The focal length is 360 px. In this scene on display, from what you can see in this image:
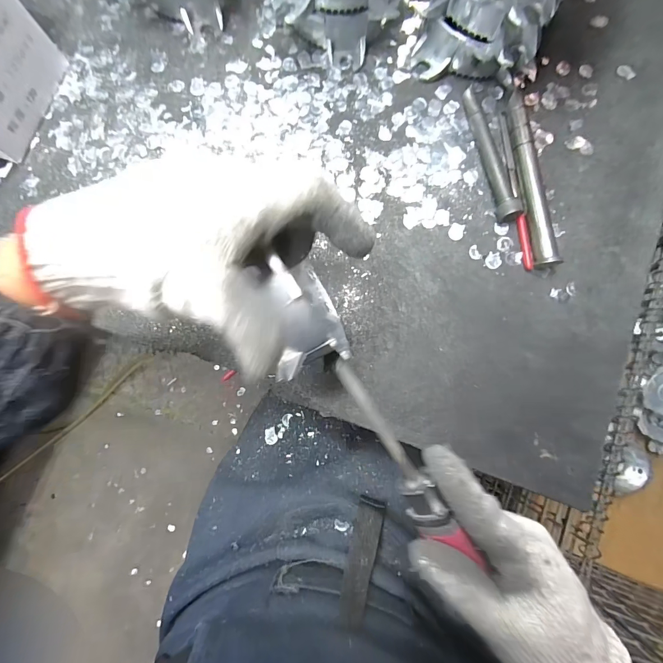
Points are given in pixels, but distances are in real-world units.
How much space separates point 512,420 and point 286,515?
23.8 centimetres

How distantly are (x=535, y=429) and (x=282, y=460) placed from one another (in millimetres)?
262

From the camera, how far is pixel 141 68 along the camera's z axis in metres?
0.40

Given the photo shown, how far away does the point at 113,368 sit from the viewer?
1125 mm

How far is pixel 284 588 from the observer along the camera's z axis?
1.005ft

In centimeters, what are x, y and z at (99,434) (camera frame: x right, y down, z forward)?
(-71.3, 31.6, 110.6)

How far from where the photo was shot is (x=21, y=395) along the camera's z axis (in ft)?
0.64

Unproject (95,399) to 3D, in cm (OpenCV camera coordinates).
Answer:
(-72.9, 20.9, 111.2)

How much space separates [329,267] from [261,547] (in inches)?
11.53

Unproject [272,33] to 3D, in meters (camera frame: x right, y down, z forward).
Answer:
(-0.067, -0.339, 0.409)

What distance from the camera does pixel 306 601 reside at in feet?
0.99

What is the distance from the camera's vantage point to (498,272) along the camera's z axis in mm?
365

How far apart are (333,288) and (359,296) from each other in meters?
0.03

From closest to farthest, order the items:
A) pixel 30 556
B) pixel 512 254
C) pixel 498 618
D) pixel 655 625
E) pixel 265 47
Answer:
pixel 498 618
pixel 512 254
pixel 265 47
pixel 655 625
pixel 30 556

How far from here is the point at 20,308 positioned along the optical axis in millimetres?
174

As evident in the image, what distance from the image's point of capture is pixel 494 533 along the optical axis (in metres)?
0.22

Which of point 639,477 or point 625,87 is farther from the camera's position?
point 639,477

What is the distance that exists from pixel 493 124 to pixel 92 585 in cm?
149.6

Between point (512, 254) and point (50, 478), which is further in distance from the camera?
point (50, 478)

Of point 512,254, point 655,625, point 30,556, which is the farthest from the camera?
point 30,556

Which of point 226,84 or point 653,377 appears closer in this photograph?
point 226,84

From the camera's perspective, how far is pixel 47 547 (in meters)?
1.08

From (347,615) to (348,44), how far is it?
1.814 feet
